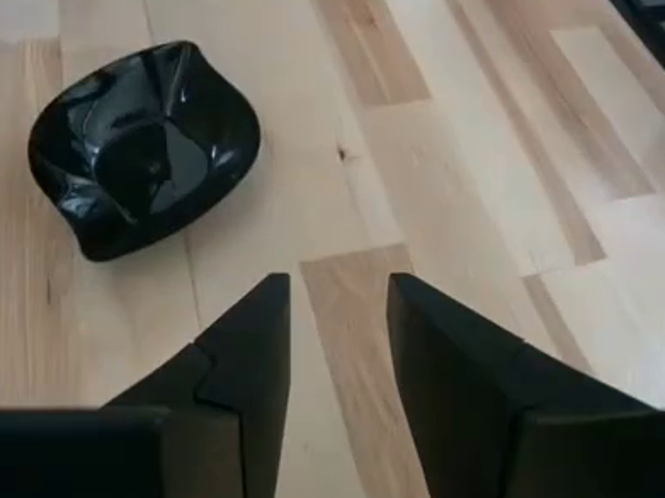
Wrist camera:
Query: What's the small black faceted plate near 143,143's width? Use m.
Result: Just about 0.088 metres.
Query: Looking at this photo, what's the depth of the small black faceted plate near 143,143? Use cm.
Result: Roughly 22.4 centimetres.
